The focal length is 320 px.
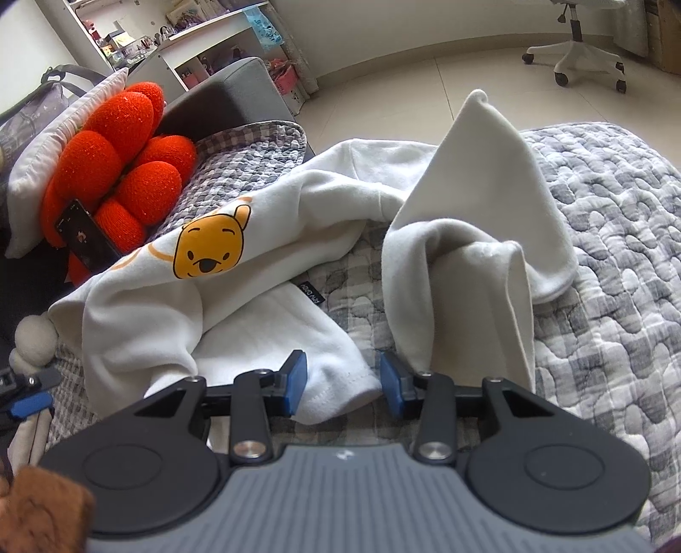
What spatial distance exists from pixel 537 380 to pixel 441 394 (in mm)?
83

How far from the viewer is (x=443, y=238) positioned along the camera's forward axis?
4.80 inches

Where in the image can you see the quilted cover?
[617,272]

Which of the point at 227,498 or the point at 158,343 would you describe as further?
the point at 158,343

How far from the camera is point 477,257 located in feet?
0.370

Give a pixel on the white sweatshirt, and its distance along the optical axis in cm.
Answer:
(238, 272), 17.9 cm

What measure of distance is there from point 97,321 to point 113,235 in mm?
373

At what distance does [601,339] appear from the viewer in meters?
0.121

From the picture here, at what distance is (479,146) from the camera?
0.155 m

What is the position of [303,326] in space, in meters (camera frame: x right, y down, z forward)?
(-0.021, 0.024, 0.167)

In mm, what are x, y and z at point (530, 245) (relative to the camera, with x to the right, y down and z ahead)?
(105, -20, 153)

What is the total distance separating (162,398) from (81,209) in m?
0.468

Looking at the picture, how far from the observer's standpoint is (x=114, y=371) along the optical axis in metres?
0.132

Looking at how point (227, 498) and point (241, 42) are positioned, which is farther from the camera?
point (241, 42)

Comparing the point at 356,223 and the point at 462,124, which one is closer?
the point at 462,124

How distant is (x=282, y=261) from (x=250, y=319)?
39mm

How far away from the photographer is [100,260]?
40.0 cm

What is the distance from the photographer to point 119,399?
0.131m

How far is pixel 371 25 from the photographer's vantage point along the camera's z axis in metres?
1.424
